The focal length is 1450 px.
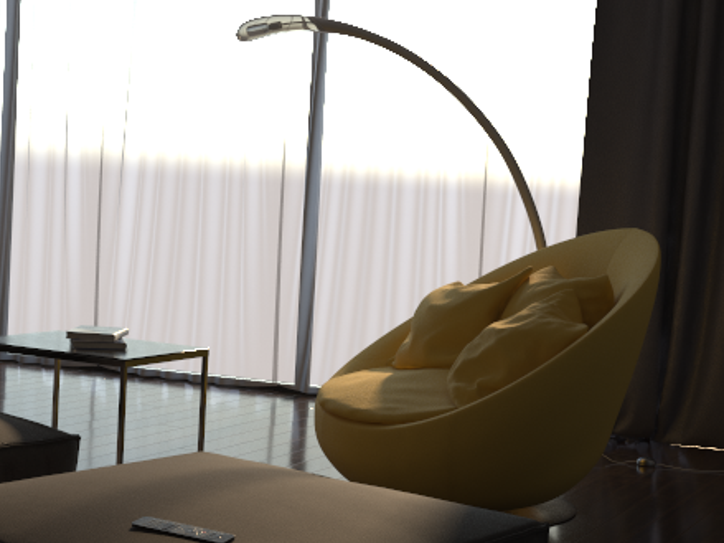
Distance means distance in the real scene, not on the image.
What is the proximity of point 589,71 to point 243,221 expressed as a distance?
2064 mm

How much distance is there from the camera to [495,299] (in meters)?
5.22

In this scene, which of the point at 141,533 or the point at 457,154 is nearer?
the point at 141,533

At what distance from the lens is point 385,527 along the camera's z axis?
2.93m

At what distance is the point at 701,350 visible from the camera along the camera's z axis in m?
6.60

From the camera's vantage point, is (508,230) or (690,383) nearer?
(690,383)

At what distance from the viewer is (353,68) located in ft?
24.5

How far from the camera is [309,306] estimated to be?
7.57 metres

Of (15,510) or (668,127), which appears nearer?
(15,510)

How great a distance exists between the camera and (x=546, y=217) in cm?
712

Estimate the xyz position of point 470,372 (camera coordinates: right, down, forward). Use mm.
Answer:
(354, 328, 4729)

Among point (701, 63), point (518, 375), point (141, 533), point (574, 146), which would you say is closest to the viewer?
point (141, 533)

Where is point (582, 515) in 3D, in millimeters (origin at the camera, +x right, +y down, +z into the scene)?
(769, 851, 5063)

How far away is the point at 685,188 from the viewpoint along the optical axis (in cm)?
657

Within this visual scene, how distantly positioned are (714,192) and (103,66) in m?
3.40

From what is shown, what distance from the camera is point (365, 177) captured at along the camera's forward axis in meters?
7.43

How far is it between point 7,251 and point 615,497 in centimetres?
416

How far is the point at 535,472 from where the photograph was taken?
453cm

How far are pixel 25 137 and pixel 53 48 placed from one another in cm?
53

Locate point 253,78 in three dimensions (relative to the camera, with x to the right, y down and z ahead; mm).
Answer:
(-569, -1010, 7588)

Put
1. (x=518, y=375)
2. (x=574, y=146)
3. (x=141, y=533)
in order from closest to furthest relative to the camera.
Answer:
(x=141, y=533), (x=518, y=375), (x=574, y=146)

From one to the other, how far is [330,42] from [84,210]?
171 cm

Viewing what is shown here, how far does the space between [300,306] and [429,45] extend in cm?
149
